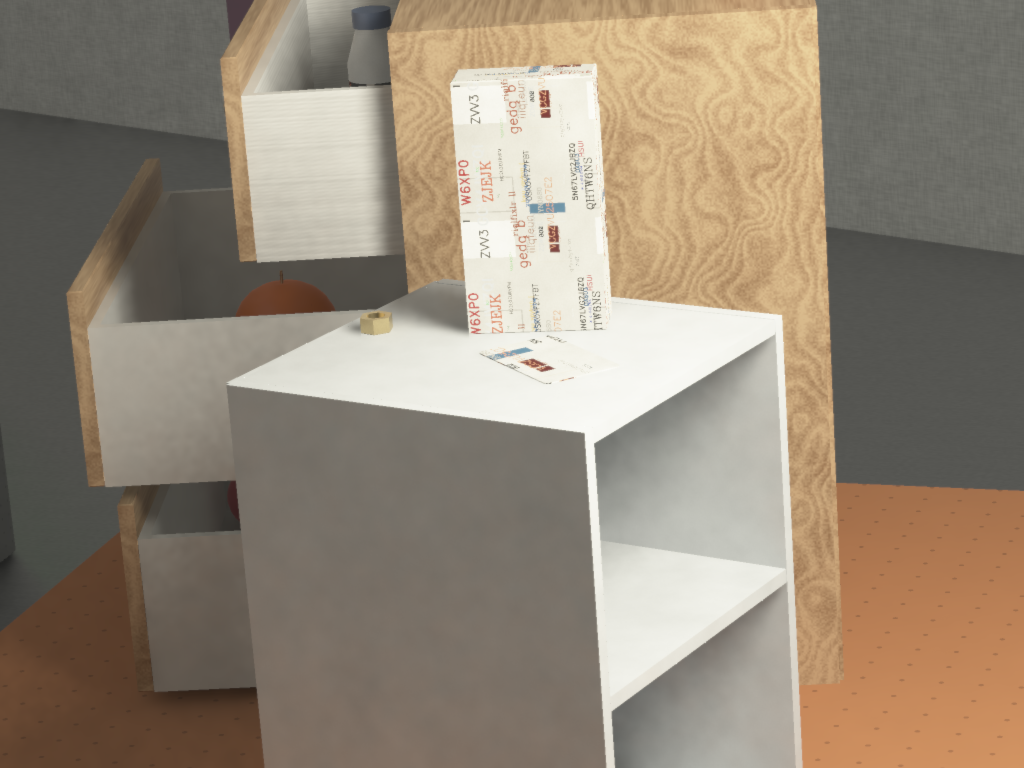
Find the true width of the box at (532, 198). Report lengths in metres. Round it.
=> 0.1 m.
